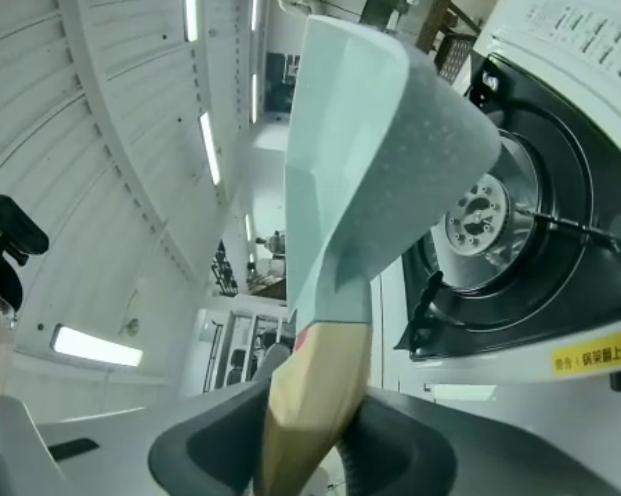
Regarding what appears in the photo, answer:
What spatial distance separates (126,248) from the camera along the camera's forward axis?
2037 millimetres

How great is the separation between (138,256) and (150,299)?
71.6 centimetres

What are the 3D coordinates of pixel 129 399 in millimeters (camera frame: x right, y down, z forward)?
(-2510, 2010, 1839)

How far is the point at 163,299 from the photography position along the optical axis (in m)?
2.943

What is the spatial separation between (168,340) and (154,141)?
3.193 metres

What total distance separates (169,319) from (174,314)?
0.205 metres

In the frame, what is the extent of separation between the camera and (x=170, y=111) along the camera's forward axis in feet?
7.827

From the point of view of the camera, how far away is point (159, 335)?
2.803m

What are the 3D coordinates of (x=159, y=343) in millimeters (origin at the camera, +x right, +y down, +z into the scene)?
(-2515, 1523, 2775)

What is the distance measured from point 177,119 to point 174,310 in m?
3.194

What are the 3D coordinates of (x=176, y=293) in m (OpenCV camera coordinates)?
(-2.451, 0.782, 3.349)

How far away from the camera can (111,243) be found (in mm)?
1782

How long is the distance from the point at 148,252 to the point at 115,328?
1.116 meters

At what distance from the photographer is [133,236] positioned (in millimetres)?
2147

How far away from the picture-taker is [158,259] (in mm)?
2734

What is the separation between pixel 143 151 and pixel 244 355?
3231mm

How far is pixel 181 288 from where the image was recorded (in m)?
3.543

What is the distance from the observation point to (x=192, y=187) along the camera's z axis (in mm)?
3476
